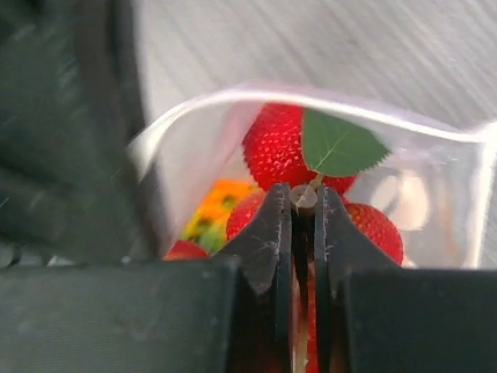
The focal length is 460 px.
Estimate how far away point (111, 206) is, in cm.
10.9
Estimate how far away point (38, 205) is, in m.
0.106
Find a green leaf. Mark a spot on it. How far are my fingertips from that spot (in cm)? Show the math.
Where the fingertips would meet: pixel (307, 199), depth ~ 14.9 cm
Green leaf: pixel (338, 147), depth ~ 15.8 cm
Forward = object depth - fingertip depth = 15.8 - 14.9 = 0.9 cm
Right of the fingertips ~ 1.1 cm
Down from the fingertips ~ -1.7 cm
Total distance = sqrt(forward**2 + right**2 + down**2) = sqrt(0.9**2 + 1.1**2 + (-1.7)**2) = 2.2 cm
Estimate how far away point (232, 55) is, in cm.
39.0
